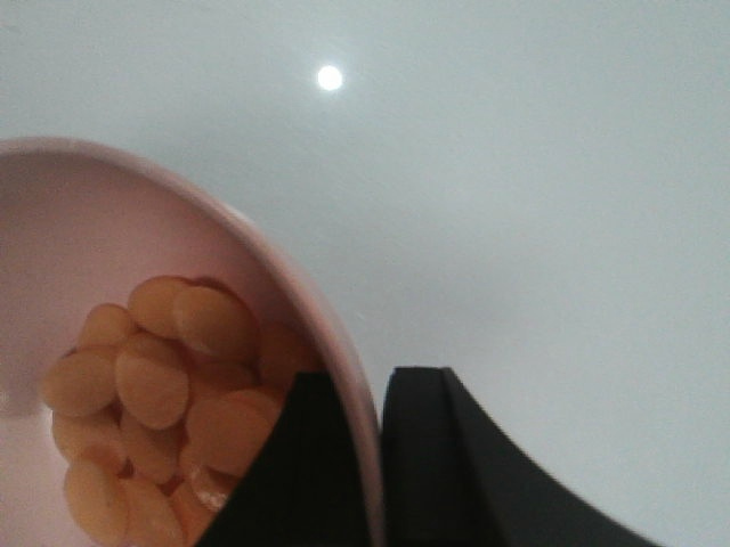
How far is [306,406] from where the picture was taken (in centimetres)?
10.2

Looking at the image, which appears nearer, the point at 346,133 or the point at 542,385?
the point at 542,385

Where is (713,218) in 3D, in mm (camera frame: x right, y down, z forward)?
(149, -18, 239)

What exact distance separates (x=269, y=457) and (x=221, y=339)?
61 mm

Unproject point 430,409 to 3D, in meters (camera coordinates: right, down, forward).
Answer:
(0.013, 0.027, 0.103)

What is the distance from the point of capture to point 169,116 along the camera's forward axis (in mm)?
260

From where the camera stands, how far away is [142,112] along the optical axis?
0.856 ft

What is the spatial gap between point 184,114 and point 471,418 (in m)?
0.214

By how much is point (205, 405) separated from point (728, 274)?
0.214m

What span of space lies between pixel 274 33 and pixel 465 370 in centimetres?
17.6

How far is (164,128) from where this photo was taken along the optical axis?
0.849ft

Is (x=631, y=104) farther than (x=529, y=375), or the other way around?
(x=631, y=104)

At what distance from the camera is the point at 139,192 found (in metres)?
0.122

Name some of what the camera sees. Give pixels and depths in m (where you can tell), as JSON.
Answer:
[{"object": "bowl wall", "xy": [291, 280]}, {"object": "ham", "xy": [161, 383], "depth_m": 0.146}]

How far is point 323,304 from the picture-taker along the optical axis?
0.773ft

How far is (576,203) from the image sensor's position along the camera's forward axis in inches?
9.53

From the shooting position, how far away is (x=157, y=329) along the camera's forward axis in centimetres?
14.6

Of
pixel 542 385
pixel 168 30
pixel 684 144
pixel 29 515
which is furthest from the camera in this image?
pixel 168 30
